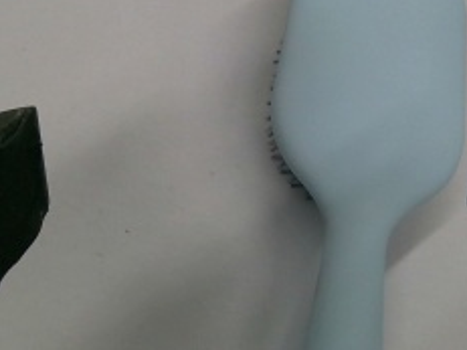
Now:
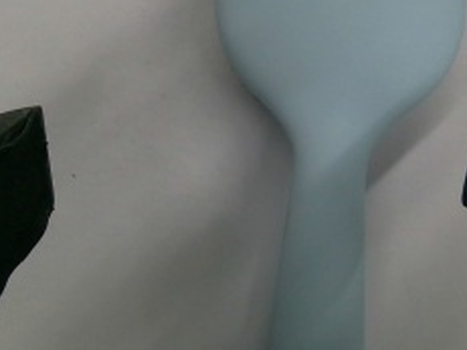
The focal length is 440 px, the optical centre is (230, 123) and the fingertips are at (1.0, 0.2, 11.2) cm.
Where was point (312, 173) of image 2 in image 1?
[342, 243]
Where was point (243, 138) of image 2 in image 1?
[278, 219]
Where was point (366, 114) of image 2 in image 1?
[389, 199]
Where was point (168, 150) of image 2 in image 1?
[212, 220]
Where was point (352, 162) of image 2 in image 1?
[377, 238]
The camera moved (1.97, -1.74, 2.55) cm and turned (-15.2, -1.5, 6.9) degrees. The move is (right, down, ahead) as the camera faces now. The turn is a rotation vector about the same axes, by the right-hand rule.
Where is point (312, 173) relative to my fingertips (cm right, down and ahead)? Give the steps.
In image 1: (342, 243)
Lens distortion: small
Corrected for the turn = (342, 243) rotated by (15.2, 1.5, -6.9) degrees = (357, 110)
Disparity in y = 110 − 173 = -63 px
Pixels from centre = 110 − 123 = -13 px
Depth = (focal length × move down − pixels from centre × move ahead) ÷ disparity = (440 × (-1.74) − (-13) × 2.55) ÷ (-63) = (-765.6 − (-33.15)) ÷ (-63) = -732.45 ÷ (-63) = 11.6 cm
Right of the camera = (x − centre x) × depth ÷ focal length = (312 − 230) × 11.6 ÷ 440 = 2.2 cm
Down from the camera = (y − centre y) × depth ÷ focal length = (173 − 123) × 11.6 ÷ 440 = 1.3 cm
From the fingertips = (right, down, depth) − fingertips = (2.2, 1.3, 11.6) − (1.0, 0.2, 11.2) = (1.2, 1.1, 0.4) cm
Would closing now pinch that exact spot? maybe
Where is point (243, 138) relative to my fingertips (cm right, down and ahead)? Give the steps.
In image 1: (278, 219)
Lens distortion: small
Corrected for the turn = (278, 219) rotated by (15.2, 1.5, -6.9) degrees = (293, 94)
Disparity in x = 293 − 243 = 50 px
Pixels from centre = 293 − 230 = 63 px
Depth = (focal length × move right − pixels from centre × move ahead) ÷ disparity = (440 × 1.97 − 63 × 2.55) ÷ 50 = (866.8 − 160.65) ÷ 50 = 706.15 ÷ 50 = 14.1 cm
Right of the camera = (x − centre x) × depth ÷ focal length = (243 − 230) × 14.1 ÷ 440 = 0.4 cm
Down from the camera = (y − centre y) × depth ÷ focal length = (138 − 123) × 14.1 ÷ 440 = 0.5 cm
From the fingertips = (right, down, depth) − fingertips = (0.4, 0.5, 14.1) − (1.0, 0.2, 11.2) = (-0.6, 0.3, 2.9) cm
Would closing now pinch that exact spot? no
